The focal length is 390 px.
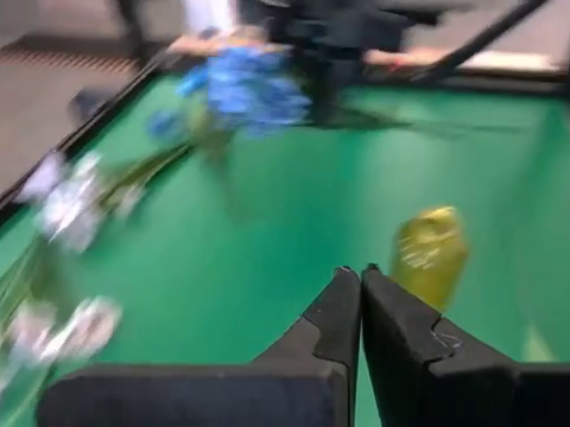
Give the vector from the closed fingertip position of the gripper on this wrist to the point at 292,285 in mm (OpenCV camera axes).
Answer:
(-13, 52, 279)

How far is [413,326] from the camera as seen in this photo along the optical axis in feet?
0.222

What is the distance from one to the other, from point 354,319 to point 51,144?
8.140ft

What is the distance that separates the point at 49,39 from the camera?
3250mm

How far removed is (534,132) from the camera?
536 mm

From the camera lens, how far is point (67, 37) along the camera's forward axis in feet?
10.685

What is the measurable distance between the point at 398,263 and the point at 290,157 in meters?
0.261

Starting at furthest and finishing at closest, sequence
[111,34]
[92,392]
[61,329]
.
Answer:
[111,34] > [61,329] > [92,392]

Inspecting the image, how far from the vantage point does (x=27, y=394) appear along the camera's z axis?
13.17 inches

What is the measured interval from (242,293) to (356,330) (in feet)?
1.069

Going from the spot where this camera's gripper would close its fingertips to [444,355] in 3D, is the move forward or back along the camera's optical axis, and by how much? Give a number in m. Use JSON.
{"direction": "back", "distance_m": 0.051}

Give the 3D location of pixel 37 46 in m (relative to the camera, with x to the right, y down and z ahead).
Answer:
(-1.880, -1.277, 3.144)

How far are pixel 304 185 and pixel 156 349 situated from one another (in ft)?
0.827

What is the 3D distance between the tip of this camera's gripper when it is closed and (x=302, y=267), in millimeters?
296

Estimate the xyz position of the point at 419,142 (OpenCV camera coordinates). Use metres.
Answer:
(0.194, -0.102, 0.537)

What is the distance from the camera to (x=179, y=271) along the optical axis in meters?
0.414

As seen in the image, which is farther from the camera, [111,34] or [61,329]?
[111,34]

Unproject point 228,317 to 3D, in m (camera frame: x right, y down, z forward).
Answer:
(-0.052, 0.098, 0.369)

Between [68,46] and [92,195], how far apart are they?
326.4cm

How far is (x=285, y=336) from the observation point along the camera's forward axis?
0.066 metres

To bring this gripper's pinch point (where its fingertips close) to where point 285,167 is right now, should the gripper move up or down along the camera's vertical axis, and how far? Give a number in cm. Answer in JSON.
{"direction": "up", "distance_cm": 8.2}

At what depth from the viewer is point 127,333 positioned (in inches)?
14.46

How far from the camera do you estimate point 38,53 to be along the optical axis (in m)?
3.051

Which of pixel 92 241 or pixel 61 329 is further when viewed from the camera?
pixel 92 241

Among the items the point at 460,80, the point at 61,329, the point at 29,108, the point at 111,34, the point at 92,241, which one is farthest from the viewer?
the point at 111,34

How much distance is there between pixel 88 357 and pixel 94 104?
442 millimetres

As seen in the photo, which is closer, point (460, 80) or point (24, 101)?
point (460, 80)
